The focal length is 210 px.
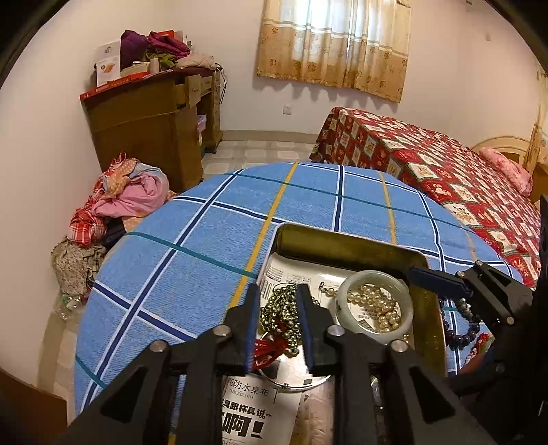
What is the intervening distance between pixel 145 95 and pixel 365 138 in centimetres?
101.6

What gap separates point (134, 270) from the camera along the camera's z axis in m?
0.171

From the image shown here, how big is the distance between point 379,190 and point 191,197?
0.284 metres

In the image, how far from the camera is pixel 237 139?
2015 millimetres

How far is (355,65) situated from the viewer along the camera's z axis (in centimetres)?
137.8

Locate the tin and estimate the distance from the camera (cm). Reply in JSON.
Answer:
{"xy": [346, 244], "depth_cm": 18.5}

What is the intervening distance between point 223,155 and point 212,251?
5.746 ft

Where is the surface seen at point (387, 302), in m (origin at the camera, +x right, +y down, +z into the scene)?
(0.100, 0.060, 0.165)

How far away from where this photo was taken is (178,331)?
140 mm

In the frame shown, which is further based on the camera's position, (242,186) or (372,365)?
(242,186)

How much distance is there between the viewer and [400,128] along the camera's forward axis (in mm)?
868

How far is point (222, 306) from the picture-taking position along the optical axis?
0.534 ft

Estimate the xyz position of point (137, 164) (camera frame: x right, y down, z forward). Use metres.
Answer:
(-0.718, -0.370, 0.875)

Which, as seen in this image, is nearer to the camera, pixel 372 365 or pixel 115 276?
pixel 372 365

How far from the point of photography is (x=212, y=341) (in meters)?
0.071

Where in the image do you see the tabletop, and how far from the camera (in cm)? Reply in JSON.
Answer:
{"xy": [205, 246], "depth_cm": 20.4}

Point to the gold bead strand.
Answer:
[278, 316]

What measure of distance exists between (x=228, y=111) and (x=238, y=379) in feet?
7.190

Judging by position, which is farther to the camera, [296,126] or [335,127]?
[296,126]

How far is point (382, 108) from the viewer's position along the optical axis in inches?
68.67
